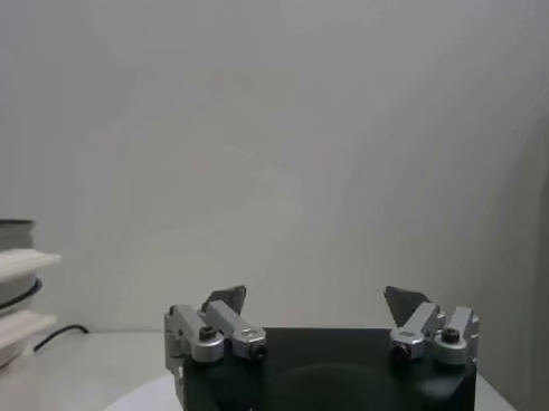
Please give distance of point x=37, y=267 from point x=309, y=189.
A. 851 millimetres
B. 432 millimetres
B.
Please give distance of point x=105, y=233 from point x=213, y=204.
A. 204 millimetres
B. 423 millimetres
A.
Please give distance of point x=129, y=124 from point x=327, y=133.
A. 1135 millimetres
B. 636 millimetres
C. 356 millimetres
C.
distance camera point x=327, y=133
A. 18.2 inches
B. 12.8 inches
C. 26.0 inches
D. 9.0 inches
C.
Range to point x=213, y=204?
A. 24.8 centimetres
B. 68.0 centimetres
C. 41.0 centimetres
B.
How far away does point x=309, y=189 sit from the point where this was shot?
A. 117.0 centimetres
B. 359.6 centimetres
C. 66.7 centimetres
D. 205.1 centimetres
C.
